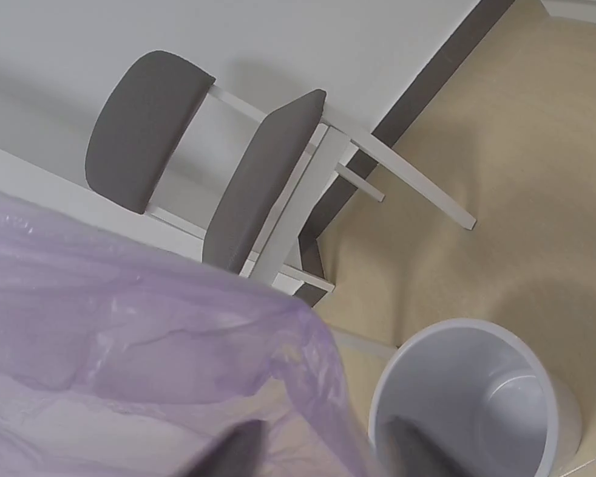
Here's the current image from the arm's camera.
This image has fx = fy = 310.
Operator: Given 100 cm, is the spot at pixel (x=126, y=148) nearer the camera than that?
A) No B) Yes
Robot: B)
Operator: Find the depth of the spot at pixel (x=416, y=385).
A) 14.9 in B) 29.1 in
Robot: A)
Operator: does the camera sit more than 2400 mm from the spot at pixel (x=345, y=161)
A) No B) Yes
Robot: A)
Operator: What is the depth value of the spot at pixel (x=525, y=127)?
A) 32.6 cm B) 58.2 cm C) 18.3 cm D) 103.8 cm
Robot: B)
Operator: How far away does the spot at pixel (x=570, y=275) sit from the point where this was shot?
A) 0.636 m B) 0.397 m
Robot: B)
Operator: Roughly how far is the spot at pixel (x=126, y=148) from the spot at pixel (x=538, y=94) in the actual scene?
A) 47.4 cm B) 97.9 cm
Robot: B)
